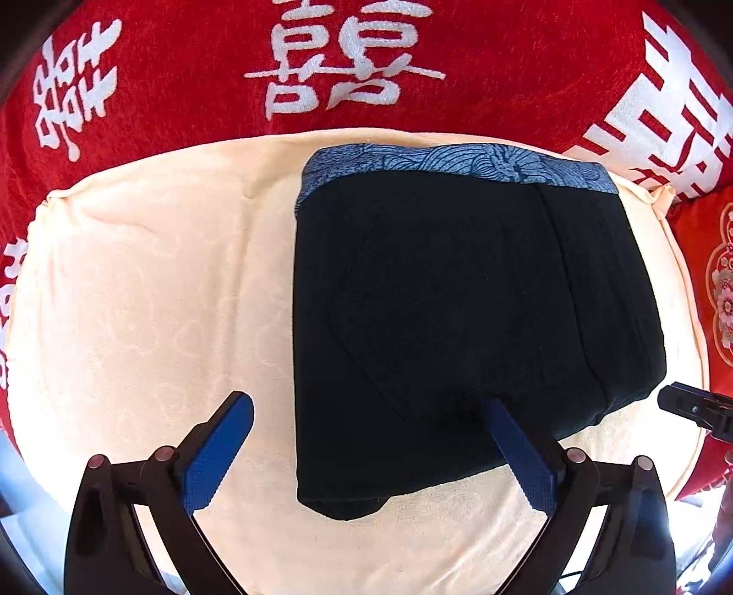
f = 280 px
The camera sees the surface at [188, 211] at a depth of 0.224 m.
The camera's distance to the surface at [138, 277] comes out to 0.202 m.
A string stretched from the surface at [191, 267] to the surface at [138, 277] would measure 0.065 m.
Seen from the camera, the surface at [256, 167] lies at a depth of 0.228 m.
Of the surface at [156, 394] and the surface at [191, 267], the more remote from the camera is the surface at [191, 267].
